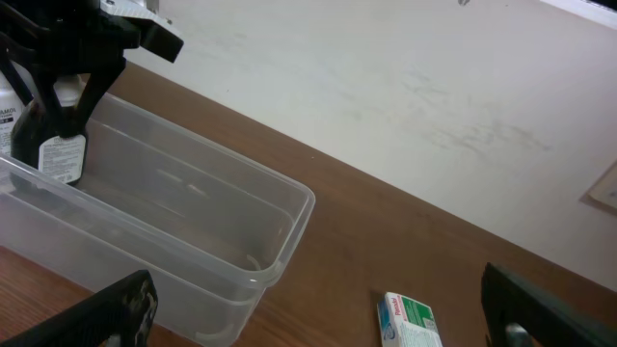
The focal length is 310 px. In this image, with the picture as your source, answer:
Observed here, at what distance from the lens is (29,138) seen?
0.793 feet

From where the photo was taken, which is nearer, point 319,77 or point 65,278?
point 65,278

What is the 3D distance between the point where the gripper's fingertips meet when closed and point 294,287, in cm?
24.1

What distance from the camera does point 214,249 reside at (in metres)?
0.325

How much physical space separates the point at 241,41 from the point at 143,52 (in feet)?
0.766

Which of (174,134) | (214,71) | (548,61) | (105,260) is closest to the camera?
(105,260)

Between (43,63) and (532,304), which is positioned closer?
(532,304)

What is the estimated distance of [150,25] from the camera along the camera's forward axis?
258mm

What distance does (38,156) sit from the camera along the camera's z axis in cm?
24.7

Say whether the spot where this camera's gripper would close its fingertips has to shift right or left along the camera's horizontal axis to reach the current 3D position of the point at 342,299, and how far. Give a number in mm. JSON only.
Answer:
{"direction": "right", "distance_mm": 39}

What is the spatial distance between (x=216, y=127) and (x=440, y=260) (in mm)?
431

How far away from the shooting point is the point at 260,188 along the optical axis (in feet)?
0.989

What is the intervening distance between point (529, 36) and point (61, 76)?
61.2 cm

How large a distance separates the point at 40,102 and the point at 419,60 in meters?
0.521

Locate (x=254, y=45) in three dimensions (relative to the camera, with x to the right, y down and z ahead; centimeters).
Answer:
(-10.0, -24.5, 60.4)

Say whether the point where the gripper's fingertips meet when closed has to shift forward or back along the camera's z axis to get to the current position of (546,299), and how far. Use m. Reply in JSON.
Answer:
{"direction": "back", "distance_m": 0.026}

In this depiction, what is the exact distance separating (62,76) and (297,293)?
0.271m

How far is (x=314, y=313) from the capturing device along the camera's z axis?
303mm

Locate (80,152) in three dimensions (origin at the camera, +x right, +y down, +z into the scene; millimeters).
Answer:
(-201, -17, 276)

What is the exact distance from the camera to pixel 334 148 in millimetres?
639

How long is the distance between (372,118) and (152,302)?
1.822 feet

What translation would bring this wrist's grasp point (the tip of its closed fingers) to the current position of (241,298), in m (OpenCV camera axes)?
(-0.041, 0.046, 0.105)

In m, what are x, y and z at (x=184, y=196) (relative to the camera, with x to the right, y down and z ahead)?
(-0.129, 0.025, 0.333)

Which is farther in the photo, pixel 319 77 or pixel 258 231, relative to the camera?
pixel 319 77

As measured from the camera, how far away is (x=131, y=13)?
23.5 centimetres

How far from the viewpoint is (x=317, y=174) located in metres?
0.552

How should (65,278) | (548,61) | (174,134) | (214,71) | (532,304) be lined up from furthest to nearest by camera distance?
(214,71) → (548,61) → (174,134) → (65,278) → (532,304)
